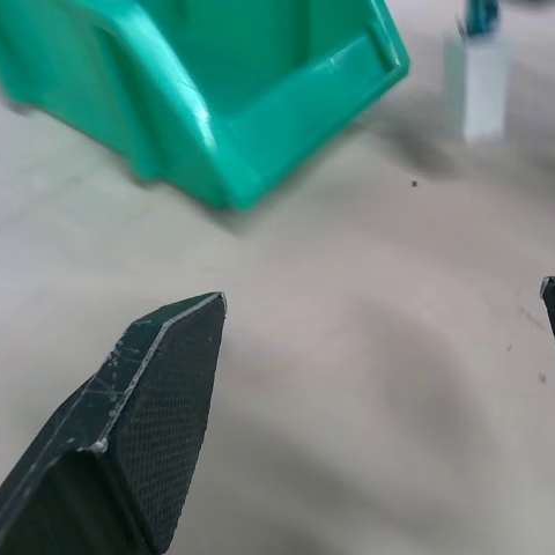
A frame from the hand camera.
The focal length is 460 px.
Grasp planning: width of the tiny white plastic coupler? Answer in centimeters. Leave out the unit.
2.5
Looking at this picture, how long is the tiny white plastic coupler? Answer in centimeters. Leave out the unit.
3.9
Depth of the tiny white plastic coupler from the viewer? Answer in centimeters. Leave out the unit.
18.2
